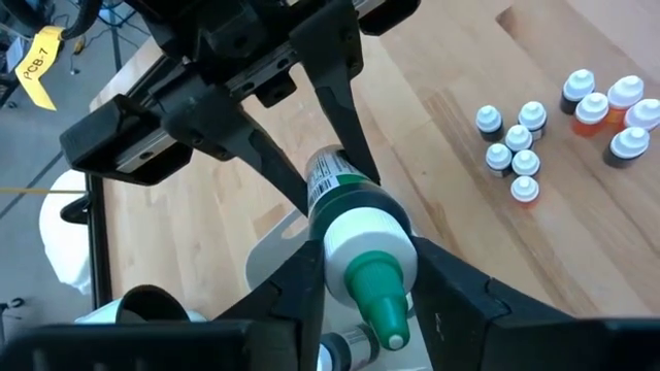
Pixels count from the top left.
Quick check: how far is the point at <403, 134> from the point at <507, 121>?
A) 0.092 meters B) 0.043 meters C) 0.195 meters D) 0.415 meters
A)
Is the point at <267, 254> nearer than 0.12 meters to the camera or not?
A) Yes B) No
B)
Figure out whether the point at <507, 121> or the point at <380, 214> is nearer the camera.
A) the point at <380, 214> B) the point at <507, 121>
A)
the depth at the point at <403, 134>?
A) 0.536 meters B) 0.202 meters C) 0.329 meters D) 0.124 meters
C)
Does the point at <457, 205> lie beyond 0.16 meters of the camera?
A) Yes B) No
A)
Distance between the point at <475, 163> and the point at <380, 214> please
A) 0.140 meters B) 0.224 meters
B)
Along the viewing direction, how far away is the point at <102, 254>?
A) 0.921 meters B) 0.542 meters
B)
